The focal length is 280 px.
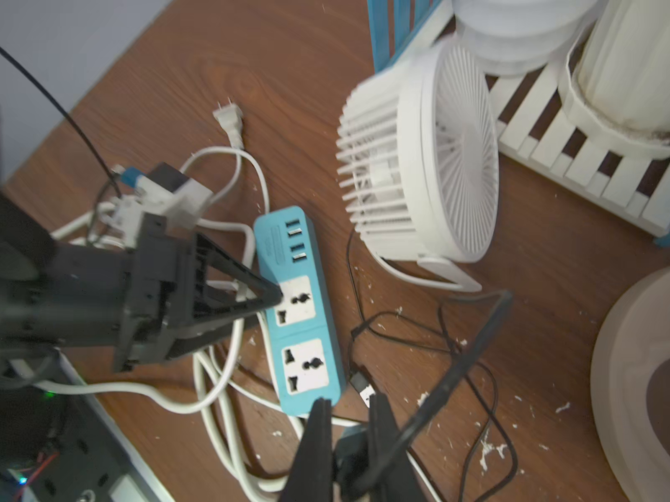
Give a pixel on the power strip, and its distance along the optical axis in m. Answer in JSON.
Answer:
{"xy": [300, 303], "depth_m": 0.232}

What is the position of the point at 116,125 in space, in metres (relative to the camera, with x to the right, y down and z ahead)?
(-0.284, -0.151, 0.362)

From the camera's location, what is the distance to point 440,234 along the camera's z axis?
6.16 inches

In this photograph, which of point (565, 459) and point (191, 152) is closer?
point (565, 459)

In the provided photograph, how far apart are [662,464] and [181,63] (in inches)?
22.59

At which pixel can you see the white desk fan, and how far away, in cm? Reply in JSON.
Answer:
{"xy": [439, 147], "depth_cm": 15.2}

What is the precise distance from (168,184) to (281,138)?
0.432 feet

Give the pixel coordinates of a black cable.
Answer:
[461, 361]

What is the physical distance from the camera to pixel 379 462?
0.065m

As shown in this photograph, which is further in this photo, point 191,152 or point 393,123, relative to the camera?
point 191,152

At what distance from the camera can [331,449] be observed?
74mm

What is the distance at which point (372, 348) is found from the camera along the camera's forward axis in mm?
245

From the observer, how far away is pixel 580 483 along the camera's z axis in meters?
0.202

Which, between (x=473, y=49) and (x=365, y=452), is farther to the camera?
(x=473, y=49)

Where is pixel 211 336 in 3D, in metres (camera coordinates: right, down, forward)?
(-0.098, 0.063, 0.221)

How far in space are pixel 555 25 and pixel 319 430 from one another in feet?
0.958

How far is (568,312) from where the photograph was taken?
22.9cm

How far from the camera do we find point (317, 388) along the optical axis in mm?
216

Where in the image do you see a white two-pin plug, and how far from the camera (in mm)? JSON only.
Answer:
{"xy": [229, 118], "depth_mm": 310}

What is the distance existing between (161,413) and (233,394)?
0.075 meters

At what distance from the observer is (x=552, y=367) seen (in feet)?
0.727

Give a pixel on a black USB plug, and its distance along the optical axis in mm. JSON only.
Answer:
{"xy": [361, 382], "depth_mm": 237}
